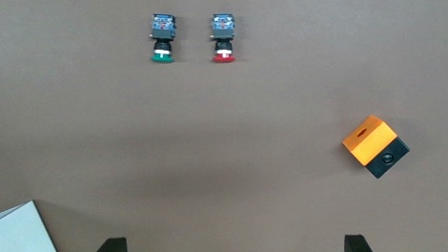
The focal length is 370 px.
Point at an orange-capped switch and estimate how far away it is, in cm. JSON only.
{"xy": [374, 142], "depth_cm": 59.1}
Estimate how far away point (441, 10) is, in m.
0.633
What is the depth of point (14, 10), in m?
0.648
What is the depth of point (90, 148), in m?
0.681
